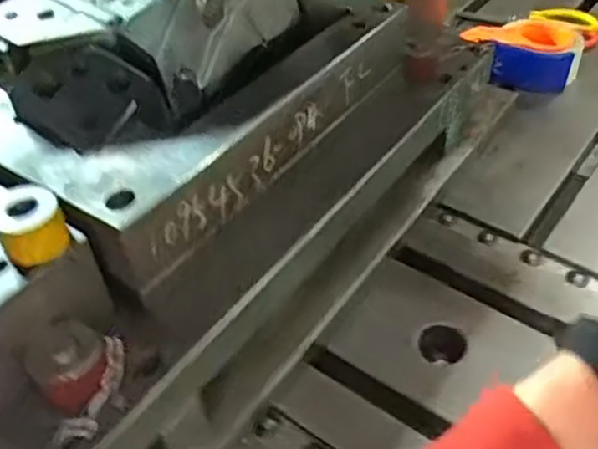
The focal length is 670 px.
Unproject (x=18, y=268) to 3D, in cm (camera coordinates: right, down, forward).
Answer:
(-17.3, 2.7, 43.5)

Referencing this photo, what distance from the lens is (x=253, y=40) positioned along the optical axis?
0.613 metres

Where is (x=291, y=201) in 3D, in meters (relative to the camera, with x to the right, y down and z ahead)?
(-0.006, -0.024, 0.659)

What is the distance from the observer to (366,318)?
0.649 m

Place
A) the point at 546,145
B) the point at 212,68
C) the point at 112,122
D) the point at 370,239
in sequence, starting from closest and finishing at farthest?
the point at 112,122 < the point at 212,68 < the point at 370,239 < the point at 546,145

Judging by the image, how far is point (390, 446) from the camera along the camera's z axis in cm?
54.9

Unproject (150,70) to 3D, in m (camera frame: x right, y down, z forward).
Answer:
(-0.113, -0.119, 0.521)

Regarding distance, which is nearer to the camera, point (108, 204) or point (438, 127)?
point (108, 204)

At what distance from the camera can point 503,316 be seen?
0.626 metres

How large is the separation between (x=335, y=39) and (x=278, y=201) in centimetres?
16.2

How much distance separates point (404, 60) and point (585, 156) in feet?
1.042

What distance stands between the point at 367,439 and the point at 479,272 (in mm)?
215

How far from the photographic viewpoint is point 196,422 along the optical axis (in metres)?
0.527

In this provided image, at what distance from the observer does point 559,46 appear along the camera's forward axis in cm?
86.1

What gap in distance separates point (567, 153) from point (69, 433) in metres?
0.667

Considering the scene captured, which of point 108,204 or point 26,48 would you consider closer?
point 108,204

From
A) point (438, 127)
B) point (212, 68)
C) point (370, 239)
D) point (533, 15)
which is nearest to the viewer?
point (212, 68)

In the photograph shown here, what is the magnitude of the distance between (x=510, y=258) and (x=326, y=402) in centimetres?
25.3

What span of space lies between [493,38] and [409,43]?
25.4 centimetres

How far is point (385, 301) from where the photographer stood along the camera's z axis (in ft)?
2.172

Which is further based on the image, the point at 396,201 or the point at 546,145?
the point at 546,145

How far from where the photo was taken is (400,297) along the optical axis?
2.167 ft

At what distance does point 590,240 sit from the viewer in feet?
2.552
